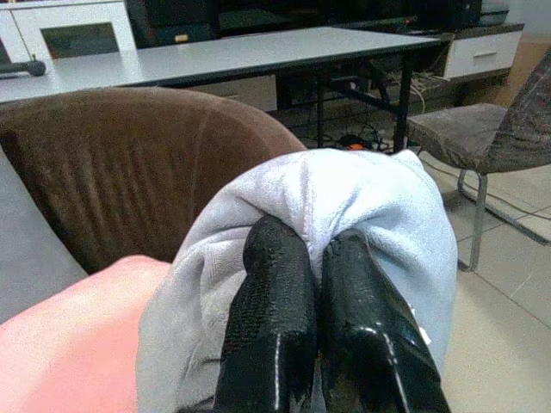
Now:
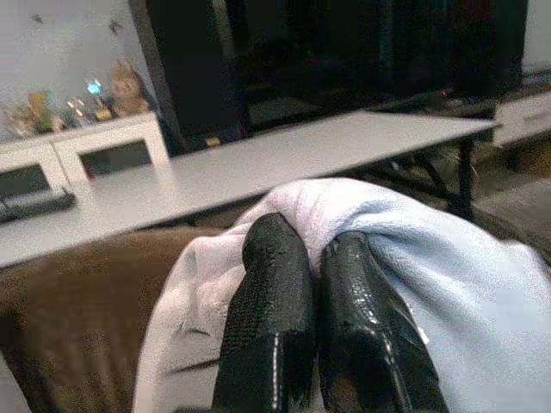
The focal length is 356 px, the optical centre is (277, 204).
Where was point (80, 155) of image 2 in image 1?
[42, 29]
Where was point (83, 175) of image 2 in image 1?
[47, 51]
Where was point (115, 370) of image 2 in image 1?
[101, 189]
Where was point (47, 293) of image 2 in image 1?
[39, 123]
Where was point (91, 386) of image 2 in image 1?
[81, 199]
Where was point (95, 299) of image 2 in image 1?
[82, 132]
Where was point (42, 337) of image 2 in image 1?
[38, 156]
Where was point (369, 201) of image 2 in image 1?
moved
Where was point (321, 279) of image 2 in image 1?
on the gripper
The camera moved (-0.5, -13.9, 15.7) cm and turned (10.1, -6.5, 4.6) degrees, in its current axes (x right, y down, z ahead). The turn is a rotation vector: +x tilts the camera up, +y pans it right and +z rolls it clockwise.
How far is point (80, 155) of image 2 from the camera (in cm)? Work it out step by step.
Same point in image 1: (42, 29)
Lens distortion: small
Without the rotation = (42, 29) rotated by (-10.1, 6.5, -4.6) degrees = (99, 125)
Disparity in y = 125 - 155 = -30 px
Pixels from centre = 125 - 204 = -79 px
Depth = (focal length × move down - pixels from centre × move ahead) / disparity = (356 × (-13.9) - (-79) × 15.7) / (-30) = (-4948.4 - (-1240.3)) / (-30) = -3708.1 / (-30) = 123.6 cm
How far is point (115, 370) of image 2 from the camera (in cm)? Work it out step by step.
Same point in image 1: (101, 189)
Lens distortion: small
Without the rotation = (101, 189) rotated by (-10.1, 6.5, -4.6) degrees = (149, 263)
Disparity in y = 263 - 370 = -107 px
Pixels from centre = 263 - 204 = 59 px
Depth = (focal length × move down - pixels from centre × move ahead) / disparity = (356 × (-13.9) - 59 × 15.7) / (-107) = (-4948.4 - 926.3) / (-107) = -5874.7 / (-107) = 54.9 cm
